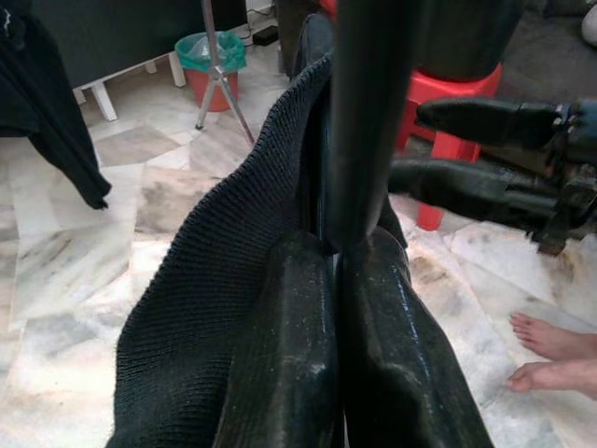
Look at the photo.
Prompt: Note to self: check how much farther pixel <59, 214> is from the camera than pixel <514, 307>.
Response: Approx. 21.3 centimeters.

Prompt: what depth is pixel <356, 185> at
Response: Approx. 6.7 centimeters.

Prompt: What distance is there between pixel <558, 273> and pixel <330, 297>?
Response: Approx. 125.4 centimeters.

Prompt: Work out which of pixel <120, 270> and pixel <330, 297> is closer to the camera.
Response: Pixel <330, 297>.

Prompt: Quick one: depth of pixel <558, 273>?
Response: Approx. 108.1 centimeters.

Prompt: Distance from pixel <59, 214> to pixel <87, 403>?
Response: Approx. 65.8 centimeters.

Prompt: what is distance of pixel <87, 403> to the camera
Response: Approx. 82.9 centimeters.

